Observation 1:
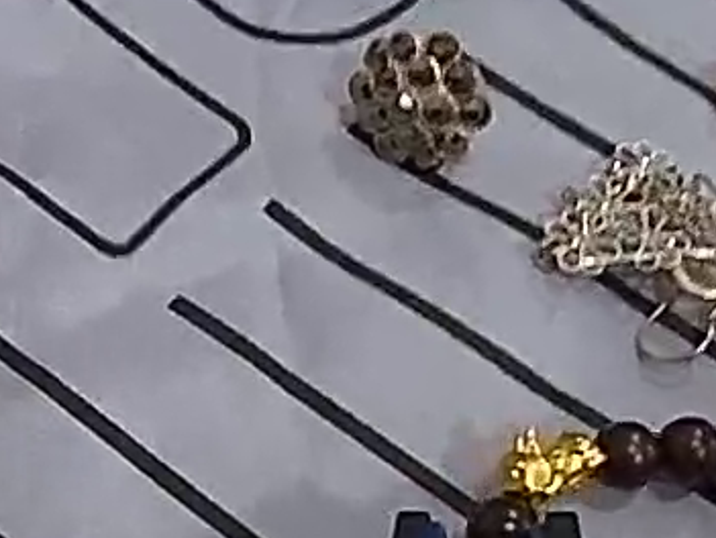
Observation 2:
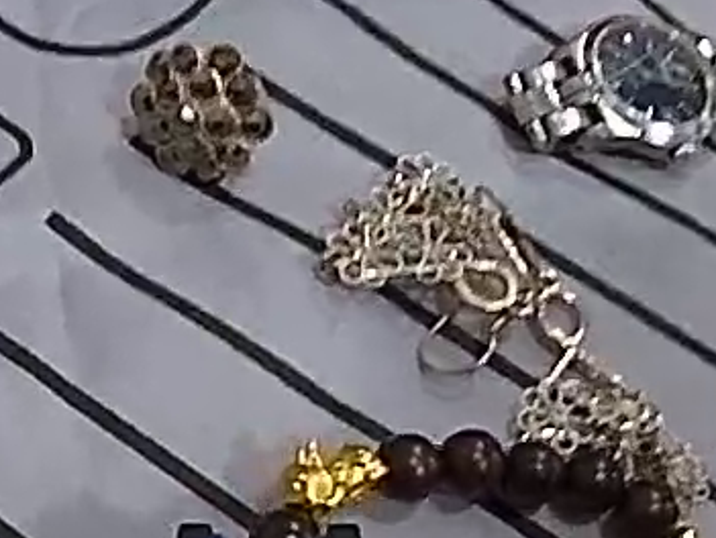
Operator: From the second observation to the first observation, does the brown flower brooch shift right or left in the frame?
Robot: Right.
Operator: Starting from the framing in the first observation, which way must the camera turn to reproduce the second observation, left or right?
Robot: Right.
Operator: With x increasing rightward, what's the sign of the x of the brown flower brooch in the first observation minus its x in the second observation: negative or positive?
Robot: Positive.
